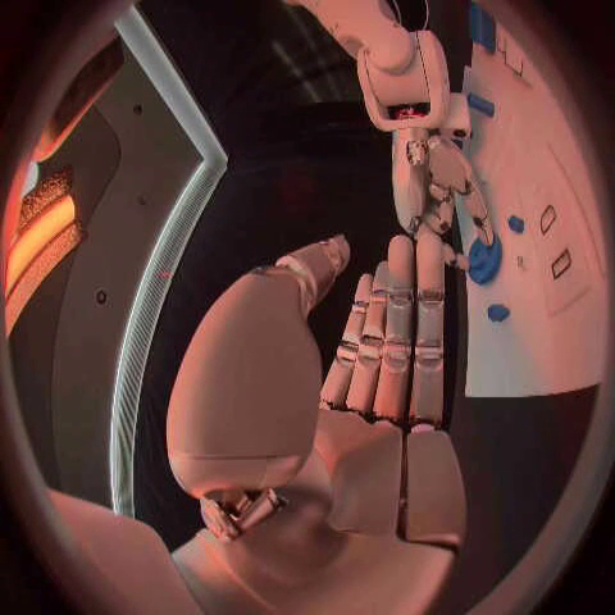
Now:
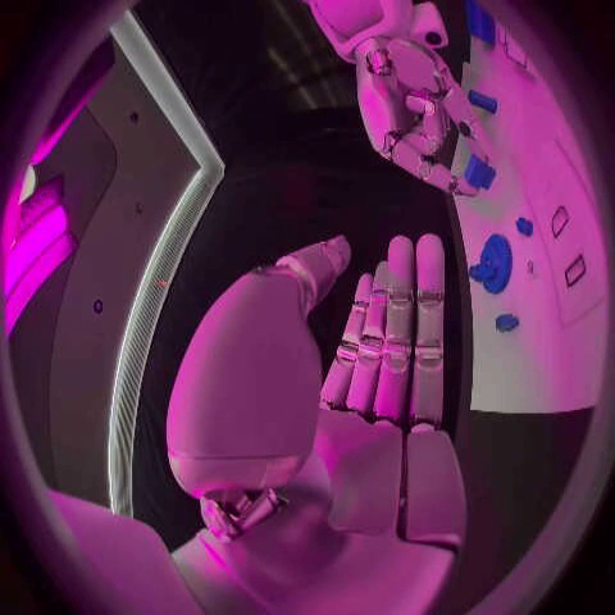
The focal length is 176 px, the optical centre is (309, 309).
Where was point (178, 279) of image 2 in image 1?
[181, 272]
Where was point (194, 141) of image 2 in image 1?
[196, 134]
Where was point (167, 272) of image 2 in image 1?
[169, 264]
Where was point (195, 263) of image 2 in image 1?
[197, 255]
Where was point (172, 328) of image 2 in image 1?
[174, 320]
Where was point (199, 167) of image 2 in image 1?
[202, 159]
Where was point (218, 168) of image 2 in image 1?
[221, 161]
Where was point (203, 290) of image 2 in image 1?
[205, 282]
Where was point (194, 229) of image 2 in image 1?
[196, 222]
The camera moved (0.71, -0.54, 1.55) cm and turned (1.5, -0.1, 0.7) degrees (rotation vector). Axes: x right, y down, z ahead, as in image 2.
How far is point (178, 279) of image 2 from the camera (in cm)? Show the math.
Match in image 1: (181, 272)
Lens distortion: too large to triangulate
Depth by eye ≈ 90.5 cm
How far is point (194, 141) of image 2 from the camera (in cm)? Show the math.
Match in image 1: (196, 134)
Lens distortion: too large to triangulate
Depth by eye ≈ 89.3 cm
